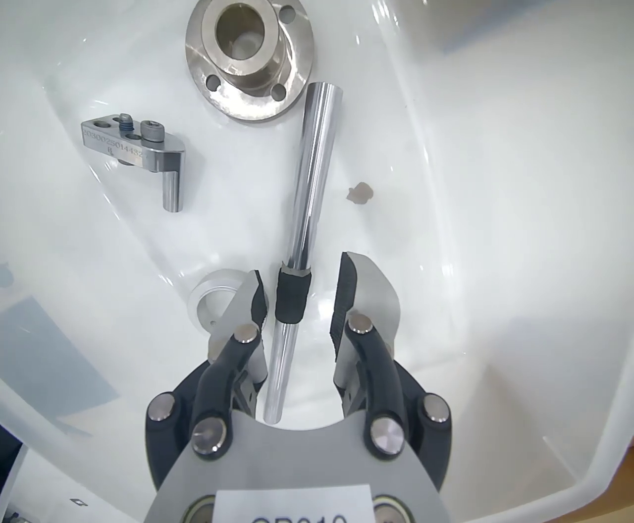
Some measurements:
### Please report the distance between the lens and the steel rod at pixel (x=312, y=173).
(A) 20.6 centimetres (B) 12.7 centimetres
B

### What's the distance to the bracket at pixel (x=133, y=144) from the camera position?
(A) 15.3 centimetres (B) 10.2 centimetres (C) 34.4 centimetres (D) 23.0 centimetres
B

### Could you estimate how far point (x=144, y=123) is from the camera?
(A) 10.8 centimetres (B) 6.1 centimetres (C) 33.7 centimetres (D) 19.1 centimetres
A

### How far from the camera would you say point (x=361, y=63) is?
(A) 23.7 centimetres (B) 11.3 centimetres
B

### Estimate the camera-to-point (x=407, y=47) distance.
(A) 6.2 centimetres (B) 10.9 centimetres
B

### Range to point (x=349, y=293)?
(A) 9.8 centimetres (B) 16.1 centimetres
A

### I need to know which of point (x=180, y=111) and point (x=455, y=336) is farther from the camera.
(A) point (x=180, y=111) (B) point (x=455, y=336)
B

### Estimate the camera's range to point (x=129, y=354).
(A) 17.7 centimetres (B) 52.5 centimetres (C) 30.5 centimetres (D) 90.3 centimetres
A

